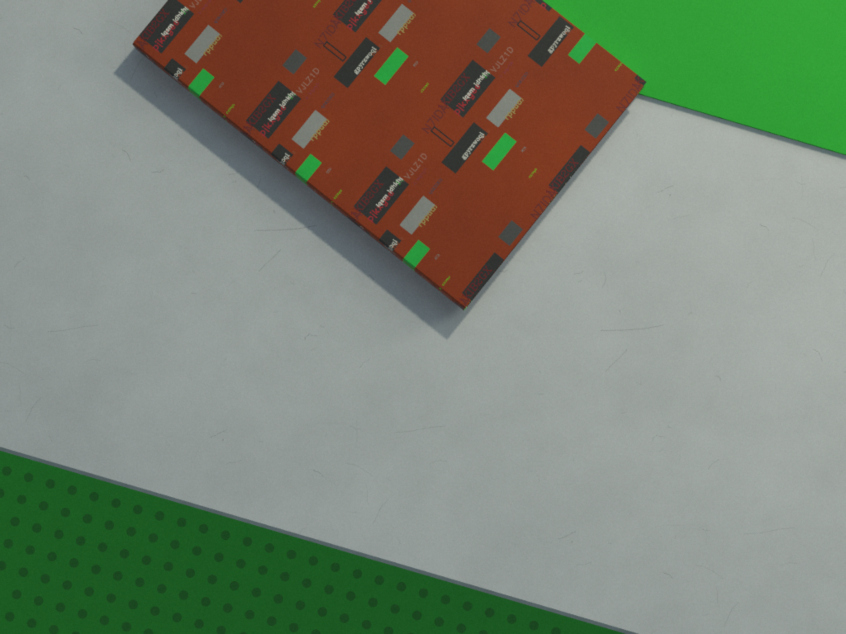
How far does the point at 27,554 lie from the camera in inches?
60.38

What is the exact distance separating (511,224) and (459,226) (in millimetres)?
26

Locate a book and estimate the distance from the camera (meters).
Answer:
[406,111], 0.926 meters

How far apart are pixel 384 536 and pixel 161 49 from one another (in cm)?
27.3

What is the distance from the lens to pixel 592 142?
92.5cm

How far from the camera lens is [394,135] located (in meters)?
0.926

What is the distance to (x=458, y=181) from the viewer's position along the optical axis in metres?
0.924

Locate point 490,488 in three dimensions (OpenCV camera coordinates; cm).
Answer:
(3.4, 8.7, 92.7)

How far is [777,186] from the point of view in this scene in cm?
93.8

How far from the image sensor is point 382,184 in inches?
36.36

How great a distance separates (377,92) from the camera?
927 mm

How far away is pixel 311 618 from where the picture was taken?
1.529 metres

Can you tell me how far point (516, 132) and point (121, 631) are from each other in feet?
2.503

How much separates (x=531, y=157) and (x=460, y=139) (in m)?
0.037

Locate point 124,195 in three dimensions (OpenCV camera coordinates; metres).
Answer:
(-0.154, -0.063, 0.938)
